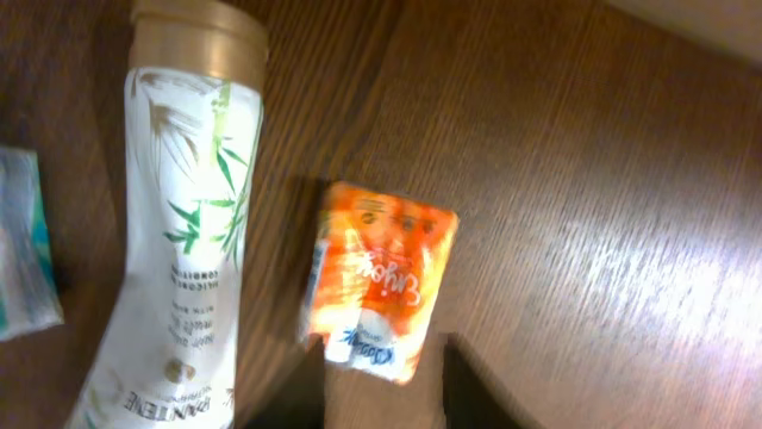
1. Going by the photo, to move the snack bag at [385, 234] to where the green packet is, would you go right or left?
left
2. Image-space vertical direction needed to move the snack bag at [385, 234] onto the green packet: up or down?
down
